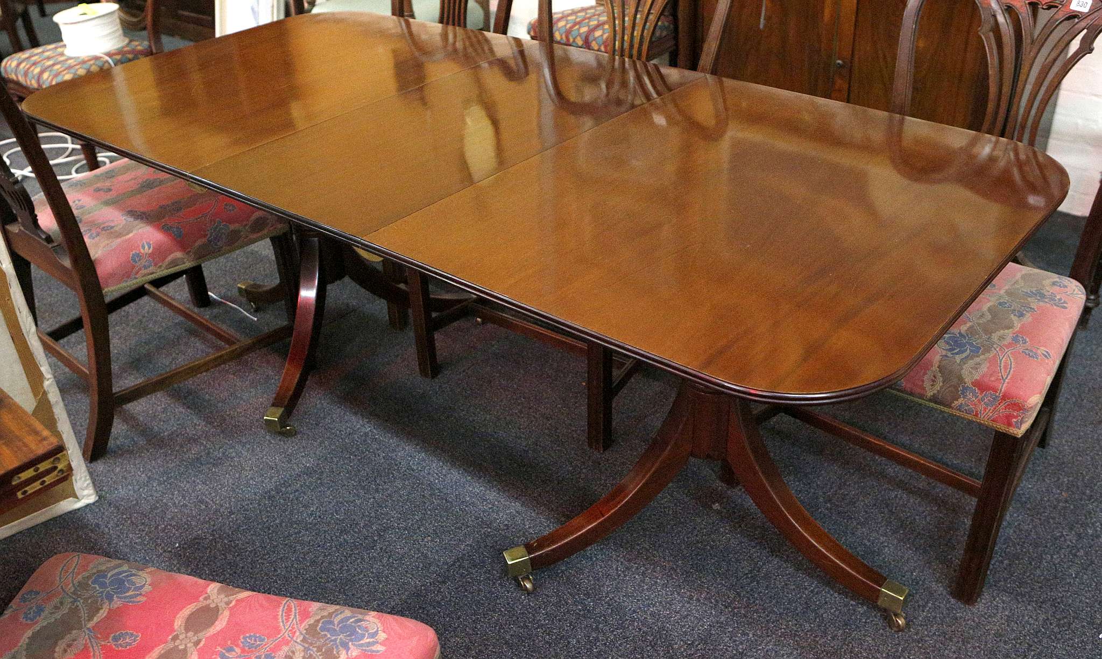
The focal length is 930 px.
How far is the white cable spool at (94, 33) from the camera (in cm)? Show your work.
Edges: (61, 38), (120, 22)
True size ≈ 20.7 cm
Size in pixels = √((120 - 61)² + (38 - 22)²) = 61 px
Distance from the camera = focal length · true size / size in pixels = 930 · 20.7 / 61 = 315.6 cm
